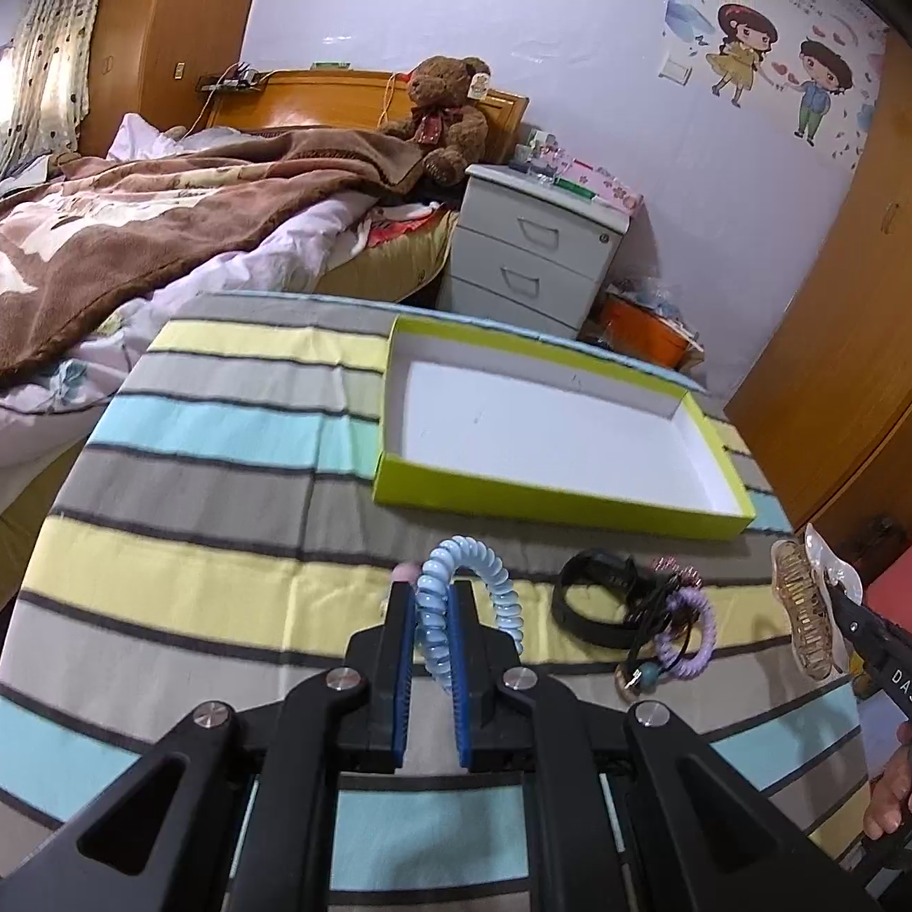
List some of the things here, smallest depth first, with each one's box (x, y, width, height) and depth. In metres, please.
purple spiral hair tie: [655, 586, 61, 94]; 0.208 m
green and white box: [373, 316, 382, 223]; 0.290 m
white drawer cabinet: [439, 166, 190, 172]; 0.912 m
orange basket: [599, 295, 90, 74]; 1.112 m

